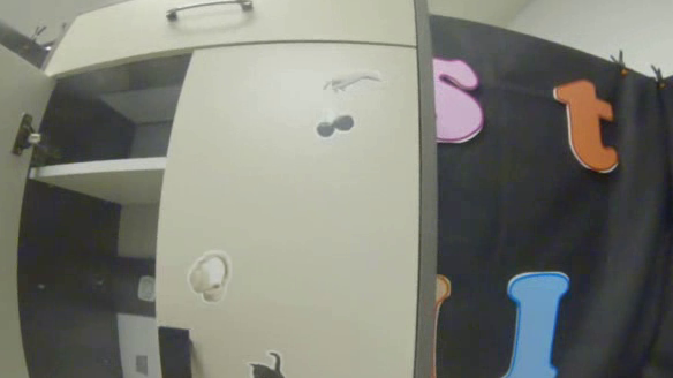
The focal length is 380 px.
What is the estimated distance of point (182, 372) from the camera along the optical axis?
10.09 inches

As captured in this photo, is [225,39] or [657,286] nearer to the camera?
[225,39]

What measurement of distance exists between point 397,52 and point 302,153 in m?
0.175

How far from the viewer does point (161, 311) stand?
0.303 m

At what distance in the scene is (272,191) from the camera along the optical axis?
1.111 ft

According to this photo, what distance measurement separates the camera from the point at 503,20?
2.276 metres

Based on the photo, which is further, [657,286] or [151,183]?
[657,286]

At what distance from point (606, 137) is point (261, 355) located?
0.911 metres

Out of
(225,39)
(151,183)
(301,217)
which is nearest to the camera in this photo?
(301,217)

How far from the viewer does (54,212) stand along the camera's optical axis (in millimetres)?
433

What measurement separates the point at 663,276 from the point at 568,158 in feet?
1.398

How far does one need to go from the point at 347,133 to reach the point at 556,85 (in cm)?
71.7

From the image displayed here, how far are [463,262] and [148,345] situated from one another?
24.69 inches

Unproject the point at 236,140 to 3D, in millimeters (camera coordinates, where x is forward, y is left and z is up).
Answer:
(353, 97, 56)

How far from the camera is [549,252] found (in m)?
0.674

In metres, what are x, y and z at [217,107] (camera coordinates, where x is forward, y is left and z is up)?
(0.364, 0.123, 0.098)

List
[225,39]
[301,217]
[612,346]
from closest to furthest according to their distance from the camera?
[301,217] → [225,39] → [612,346]

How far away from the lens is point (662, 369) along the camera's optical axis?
1.794 ft

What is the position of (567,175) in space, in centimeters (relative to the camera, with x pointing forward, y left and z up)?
(70.9, -50.4, 5.5)

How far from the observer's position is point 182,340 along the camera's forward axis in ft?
0.862

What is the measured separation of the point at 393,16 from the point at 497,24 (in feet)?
8.223

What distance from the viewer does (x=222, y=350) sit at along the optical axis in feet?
0.978

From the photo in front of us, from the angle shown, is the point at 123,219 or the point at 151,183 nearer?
the point at 151,183
